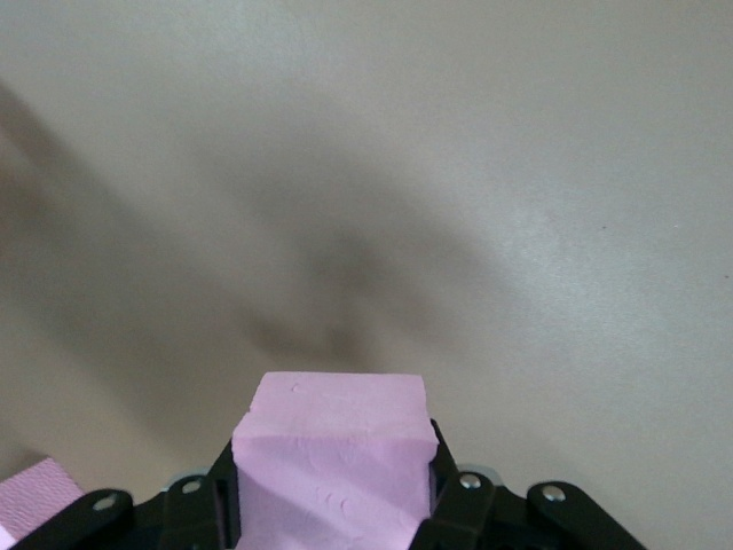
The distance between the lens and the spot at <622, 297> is 270 mm.
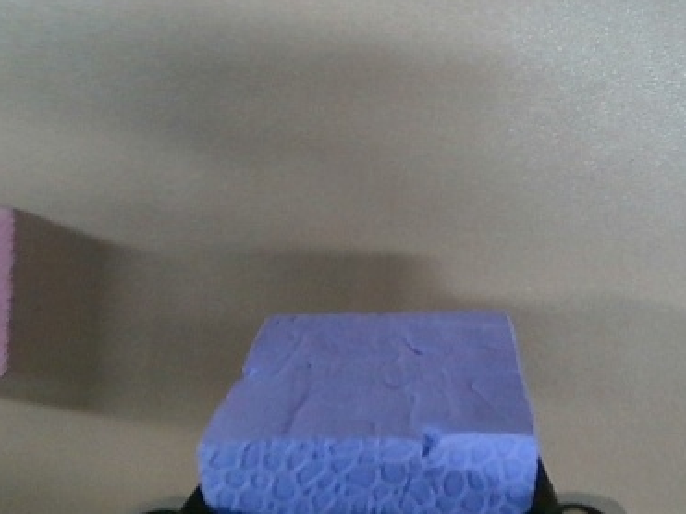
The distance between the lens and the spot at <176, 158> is 232 mm.
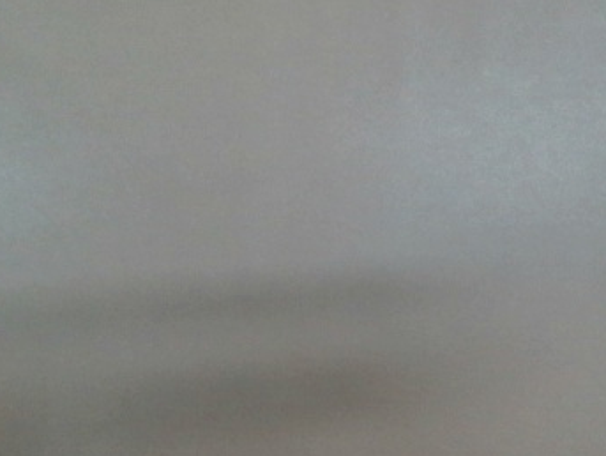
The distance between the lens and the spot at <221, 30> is 630 mm.
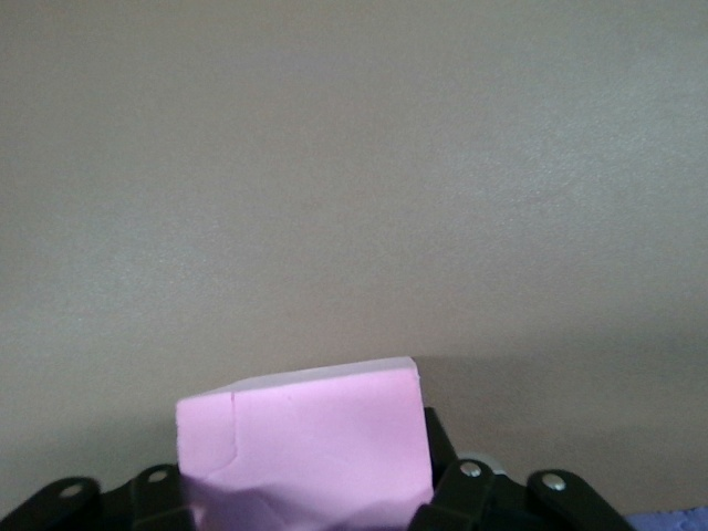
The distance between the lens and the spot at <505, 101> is 182 mm.
